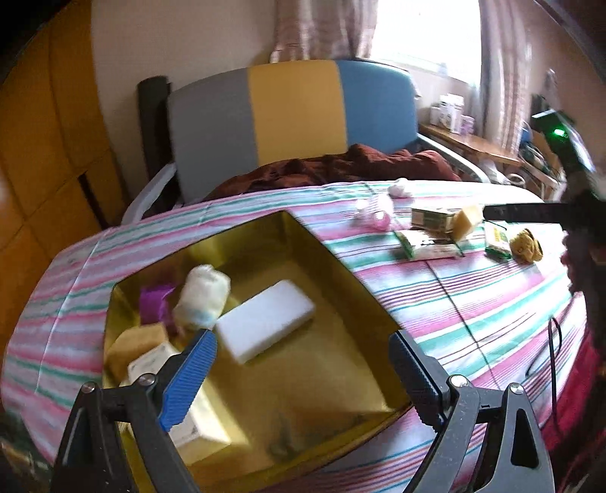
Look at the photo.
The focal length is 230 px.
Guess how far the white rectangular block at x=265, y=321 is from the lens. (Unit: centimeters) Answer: approx. 22.6 centimeters
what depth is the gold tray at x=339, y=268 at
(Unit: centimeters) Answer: approx. 23.4 centimeters
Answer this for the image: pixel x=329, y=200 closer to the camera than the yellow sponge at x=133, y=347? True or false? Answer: false
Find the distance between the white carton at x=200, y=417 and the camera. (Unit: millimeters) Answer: approx. 137 millimeters
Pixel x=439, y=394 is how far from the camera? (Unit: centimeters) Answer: approx. 6.3 centimeters
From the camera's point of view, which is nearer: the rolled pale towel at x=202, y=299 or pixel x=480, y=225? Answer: the rolled pale towel at x=202, y=299
